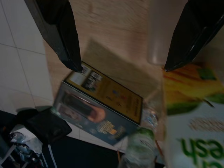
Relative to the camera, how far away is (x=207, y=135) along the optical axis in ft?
0.40

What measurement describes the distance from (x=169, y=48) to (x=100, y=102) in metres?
0.14

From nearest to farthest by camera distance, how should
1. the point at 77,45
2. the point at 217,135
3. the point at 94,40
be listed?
the point at 77,45 → the point at 217,135 → the point at 94,40

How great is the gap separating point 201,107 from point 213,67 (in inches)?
4.13

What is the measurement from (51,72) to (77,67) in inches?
8.65

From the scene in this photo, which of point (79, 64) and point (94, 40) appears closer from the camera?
point (79, 64)

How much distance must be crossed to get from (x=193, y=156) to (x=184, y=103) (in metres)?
0.06

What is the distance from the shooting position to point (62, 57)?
3.25 inches

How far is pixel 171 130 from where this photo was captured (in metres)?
0.13

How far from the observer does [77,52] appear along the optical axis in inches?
3.89

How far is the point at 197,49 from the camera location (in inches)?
3.03

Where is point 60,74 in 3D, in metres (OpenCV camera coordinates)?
(-0.106, -0.026, 0.291)

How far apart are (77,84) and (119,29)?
10.4 cm

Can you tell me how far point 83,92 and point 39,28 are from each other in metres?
0.15

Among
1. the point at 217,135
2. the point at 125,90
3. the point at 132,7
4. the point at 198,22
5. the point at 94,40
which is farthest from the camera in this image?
the point at 125,90

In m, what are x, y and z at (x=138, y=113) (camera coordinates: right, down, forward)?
(0.046, 0.046, 0.243)

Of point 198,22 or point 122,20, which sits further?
point 122,20

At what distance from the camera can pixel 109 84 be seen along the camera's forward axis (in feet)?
0.84

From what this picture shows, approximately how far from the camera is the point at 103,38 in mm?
224

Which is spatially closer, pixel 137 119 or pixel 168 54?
pixel 168 54

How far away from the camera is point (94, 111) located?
0.23m

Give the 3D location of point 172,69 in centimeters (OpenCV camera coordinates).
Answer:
(4.4, -1.2, 10.2)

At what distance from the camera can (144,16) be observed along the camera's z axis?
0.19 metres
